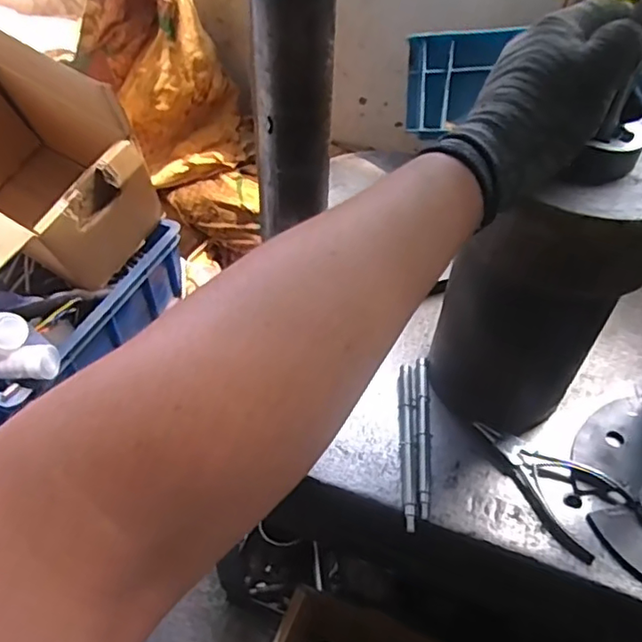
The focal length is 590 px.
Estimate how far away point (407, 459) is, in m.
0.519
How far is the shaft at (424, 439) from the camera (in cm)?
53.1
